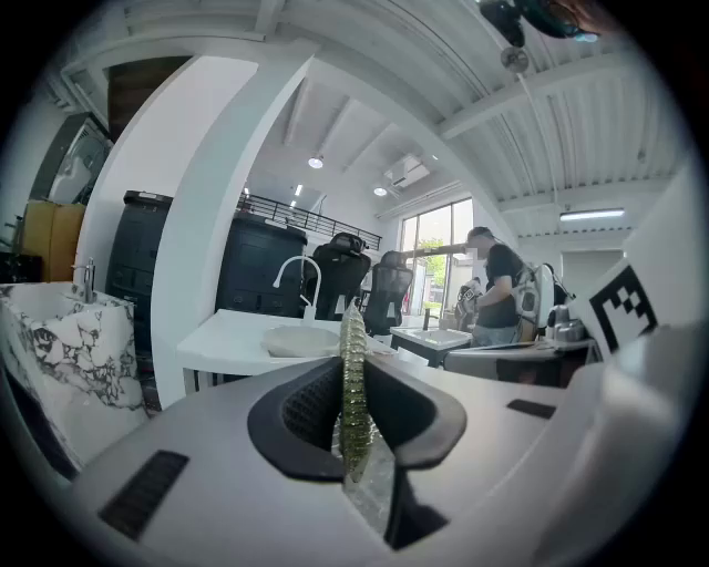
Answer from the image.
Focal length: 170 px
The point at x=271, y=189 appears at a camera distance of 4.79 metres.
From the lens, the point at x=209, y=246 is about 0.50 metres away.
Seen from the camera, the point at x=476, y=266 lies at a depth of 3.91 metres.
Relative to the camera, the point at x=370, y=167 sits at a depth of 5.28 metres.
The range from the camera to the point at x=350, y=169 is 5.51 metres.
In camera coordinates, the point at x=281, y=144 has a depth of 4.32 metres.
The point at x=397, y=132 sits 3.64 metres from the camera.
